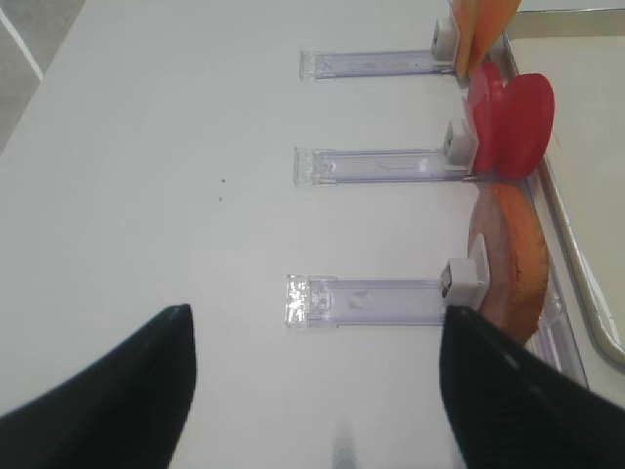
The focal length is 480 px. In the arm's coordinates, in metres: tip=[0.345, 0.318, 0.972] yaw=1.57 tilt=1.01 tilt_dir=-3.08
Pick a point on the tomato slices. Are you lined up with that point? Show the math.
Tomato slices: pixel (512, 122)
Spot straight below the gripper: (348, 463)
Error right in the picture ≈ 0.130 m
Error up in the picture ≈ 0.205 m
Picture right, in the arm's axes = (cos(yaw), sin(yaw)) = (cos(1.57), sin(1.57)) = (0.001, 1.000)
Picture up, in the arm's axes = (-sin(yaw), cos(yaw)) = (-1.000, 0.001)
Move = error right · picture right + error up · picture up = 0.130 · (0.001, 1.000) + 0.205 · (-1.000, 0.001) = (-0.205, 0.130) m
New position = tip + move = (0.345, 0.318) + (-0.205, 0.130) = (0.140, 0.448) m
Length of the move = √((-0.205)² + 0.130²) = 0.243 m
Lined up (within 0.02 m)? 0.243 ≥ 0.02, so no
